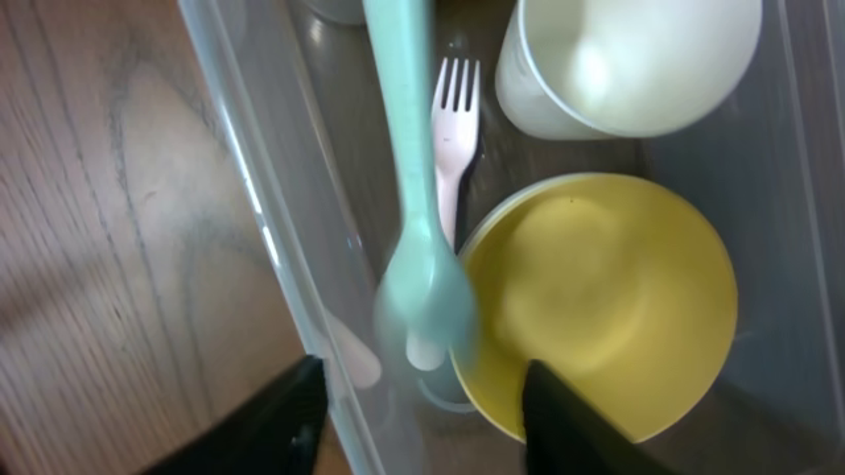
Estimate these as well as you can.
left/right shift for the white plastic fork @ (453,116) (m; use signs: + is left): -0.017
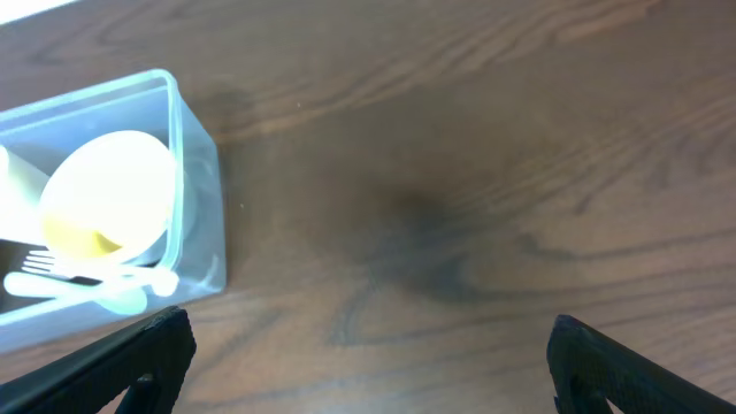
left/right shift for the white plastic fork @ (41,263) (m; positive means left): 0.316
